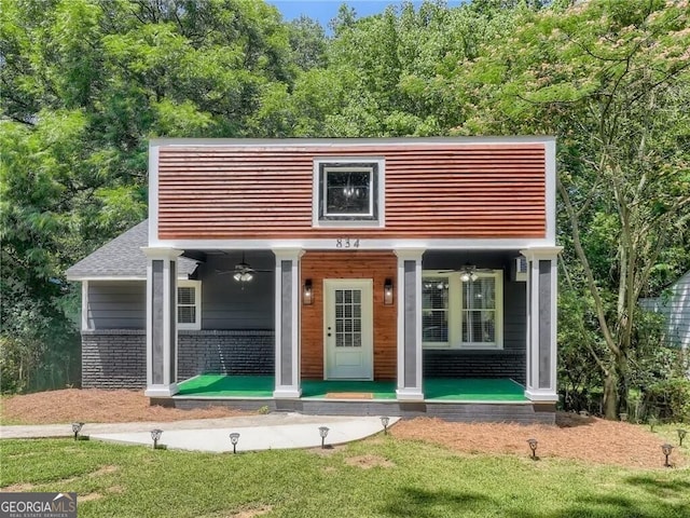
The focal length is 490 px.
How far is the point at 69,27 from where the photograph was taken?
15148 mm

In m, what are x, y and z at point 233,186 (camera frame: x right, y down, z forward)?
(-1.93, -1.26, 8.45)

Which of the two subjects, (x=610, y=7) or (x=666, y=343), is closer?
(x=610, y=7)

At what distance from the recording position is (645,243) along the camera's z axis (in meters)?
10.6

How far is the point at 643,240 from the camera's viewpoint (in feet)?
33.9

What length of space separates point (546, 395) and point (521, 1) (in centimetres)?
1474

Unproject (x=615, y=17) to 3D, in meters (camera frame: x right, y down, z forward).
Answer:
(4.95, -4.41, 8.93)

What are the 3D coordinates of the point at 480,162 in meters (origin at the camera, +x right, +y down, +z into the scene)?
(2.30, -1.64, 8.28)

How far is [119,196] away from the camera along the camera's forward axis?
14.8 m

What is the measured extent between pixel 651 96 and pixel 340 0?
18637 mm

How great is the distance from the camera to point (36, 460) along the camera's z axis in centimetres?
584

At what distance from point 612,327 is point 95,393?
10.8 m

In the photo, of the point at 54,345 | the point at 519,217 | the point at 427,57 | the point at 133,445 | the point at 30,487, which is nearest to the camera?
the point at 30,487

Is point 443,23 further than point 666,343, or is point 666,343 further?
point 443,23

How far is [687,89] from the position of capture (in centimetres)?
955

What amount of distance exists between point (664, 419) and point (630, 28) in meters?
7.34

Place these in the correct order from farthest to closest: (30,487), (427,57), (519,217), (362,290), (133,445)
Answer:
(427,57) > (362,290) > (519,217) > (133,445) > (30,487)

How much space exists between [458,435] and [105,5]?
58.8ft

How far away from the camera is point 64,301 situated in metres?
13.7

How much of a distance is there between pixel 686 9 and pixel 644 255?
15.9 ft

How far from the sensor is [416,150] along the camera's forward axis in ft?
27.4

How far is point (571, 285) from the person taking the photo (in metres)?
10.4

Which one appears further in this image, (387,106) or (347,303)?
(387,106)
